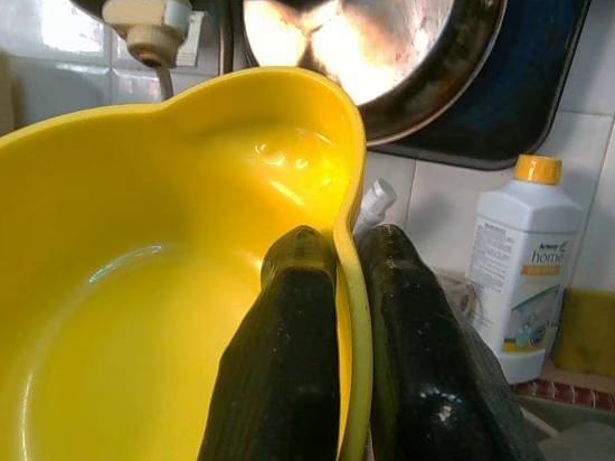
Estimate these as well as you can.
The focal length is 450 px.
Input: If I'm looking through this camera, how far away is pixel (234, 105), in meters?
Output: In camera coordinates, pixel (234, 105) has a depth of 0.134 m.
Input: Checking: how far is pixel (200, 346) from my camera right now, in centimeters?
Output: The camera sees pixel (200, 346) at a depth of 13.7 cm.
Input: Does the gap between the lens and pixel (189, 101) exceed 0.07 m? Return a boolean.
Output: true
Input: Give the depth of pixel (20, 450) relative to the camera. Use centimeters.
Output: From where the picture was taken, pixel (20, 450) is about 12.6 cm away.
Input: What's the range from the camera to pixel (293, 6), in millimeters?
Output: In this image, the depth of pixel (293, 6) is roughly 441 mm.
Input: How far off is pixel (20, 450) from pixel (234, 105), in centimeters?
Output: A string stretched from pixel (234, 105) to pixel (20, 450) would measure 11.5 cm.
